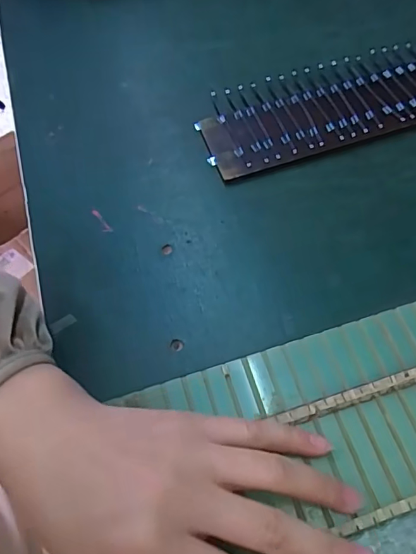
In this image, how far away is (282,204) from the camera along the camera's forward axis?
0.323 meters

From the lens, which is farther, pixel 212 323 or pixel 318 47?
pixel 318 47

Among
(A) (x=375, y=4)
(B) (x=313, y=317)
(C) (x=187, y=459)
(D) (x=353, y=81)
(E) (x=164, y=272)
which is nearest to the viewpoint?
(C) (x=187, y=459)

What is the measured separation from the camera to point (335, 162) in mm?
337

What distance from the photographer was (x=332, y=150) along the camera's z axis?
1.121 ft

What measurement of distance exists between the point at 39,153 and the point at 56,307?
5.54 inches

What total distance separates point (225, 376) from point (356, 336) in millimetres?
80

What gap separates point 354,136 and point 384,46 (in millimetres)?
109

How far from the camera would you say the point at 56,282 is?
30.8 centimetres

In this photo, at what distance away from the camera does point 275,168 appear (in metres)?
0.337

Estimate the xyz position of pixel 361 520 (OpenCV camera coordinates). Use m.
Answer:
(0.073, 0.116, 0.214)

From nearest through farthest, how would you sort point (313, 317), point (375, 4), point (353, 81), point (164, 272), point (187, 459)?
point (187, 459), point (313, 317), point (164, 272), point (353, 81), point (375, 4)

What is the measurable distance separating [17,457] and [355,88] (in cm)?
34.5

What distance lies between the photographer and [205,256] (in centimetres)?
30.9

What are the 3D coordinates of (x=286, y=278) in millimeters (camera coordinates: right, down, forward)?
(50, 1, 294)

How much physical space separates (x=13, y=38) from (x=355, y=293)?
39.0 cm

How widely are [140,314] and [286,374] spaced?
0.098 metres

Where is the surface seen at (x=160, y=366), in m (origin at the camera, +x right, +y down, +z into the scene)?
(-0.027, 0.052, 0.272)

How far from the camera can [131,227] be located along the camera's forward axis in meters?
0.327

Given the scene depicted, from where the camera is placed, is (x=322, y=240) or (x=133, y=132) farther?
(x=133, y=132)

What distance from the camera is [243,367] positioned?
0.867ft

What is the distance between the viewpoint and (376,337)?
0.265 metres

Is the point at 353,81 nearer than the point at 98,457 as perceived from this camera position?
No
